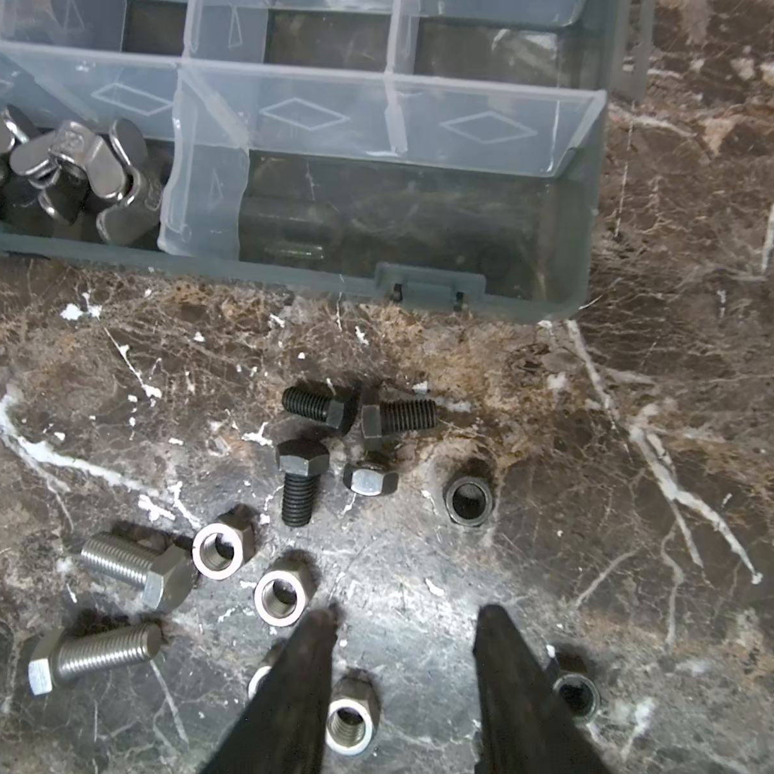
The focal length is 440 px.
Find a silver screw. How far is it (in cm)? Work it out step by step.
Pixel: (162, 573)
Edge pixels: (88, 539), (189, 590)
Span in pixels = √((189 - 88)² + (590 - 539)²) = 113 px
Physical span ≈ 5.2 cm
Depth = focal length × physical span / span in pixels = 440 × 5.2 / 113 = 20.2 cm
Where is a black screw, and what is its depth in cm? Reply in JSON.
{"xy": [325, 409], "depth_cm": 19.2}
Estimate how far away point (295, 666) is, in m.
0.07
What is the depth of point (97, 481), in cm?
21.5
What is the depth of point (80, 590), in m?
0.21
